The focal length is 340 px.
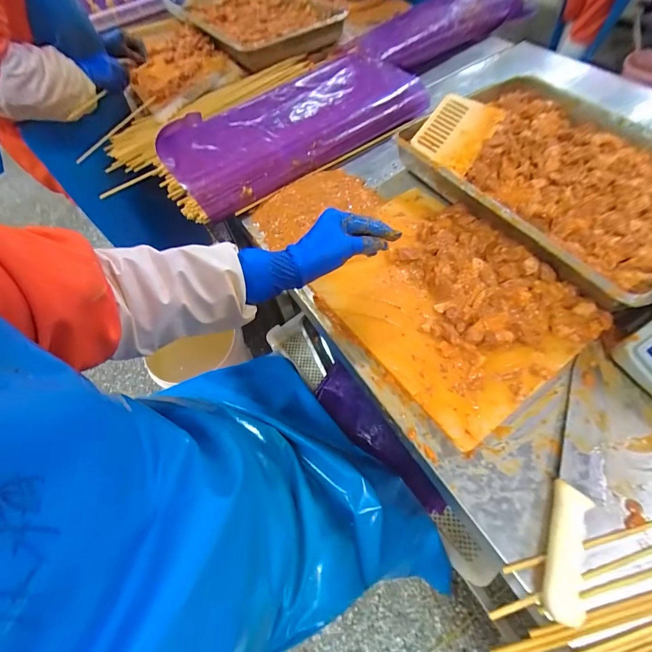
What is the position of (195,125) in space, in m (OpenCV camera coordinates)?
(-0.297, -0.455, 0.768)

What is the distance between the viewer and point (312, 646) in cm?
97.8

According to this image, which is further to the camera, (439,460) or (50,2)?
(50,2)

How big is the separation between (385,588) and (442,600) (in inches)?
6.63

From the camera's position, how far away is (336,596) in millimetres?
474

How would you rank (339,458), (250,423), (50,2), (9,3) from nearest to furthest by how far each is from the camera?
(250,423)
(339,458)
(9,3)
(50,2)

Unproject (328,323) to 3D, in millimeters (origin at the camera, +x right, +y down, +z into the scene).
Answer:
(3, -4, 522)

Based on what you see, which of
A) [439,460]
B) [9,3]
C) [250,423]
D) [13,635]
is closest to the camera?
[13,635]

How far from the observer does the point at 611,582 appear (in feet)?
1.09

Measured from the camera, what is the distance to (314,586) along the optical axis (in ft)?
1.50

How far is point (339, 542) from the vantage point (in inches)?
19.85

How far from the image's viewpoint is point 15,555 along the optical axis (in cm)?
13.3

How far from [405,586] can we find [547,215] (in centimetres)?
109.4

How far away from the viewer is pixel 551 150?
0.60 m

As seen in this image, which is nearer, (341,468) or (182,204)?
(341,468)

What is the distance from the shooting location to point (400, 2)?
1.11m

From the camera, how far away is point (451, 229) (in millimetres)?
566

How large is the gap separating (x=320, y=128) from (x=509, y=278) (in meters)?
0.49

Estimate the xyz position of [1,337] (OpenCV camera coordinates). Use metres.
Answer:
(-0.185, 0.006, 0.193)

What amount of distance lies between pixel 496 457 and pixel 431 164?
467mm

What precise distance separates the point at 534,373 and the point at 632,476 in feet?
0.47

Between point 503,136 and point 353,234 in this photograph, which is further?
point 503,136

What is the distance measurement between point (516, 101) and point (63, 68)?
1.01m
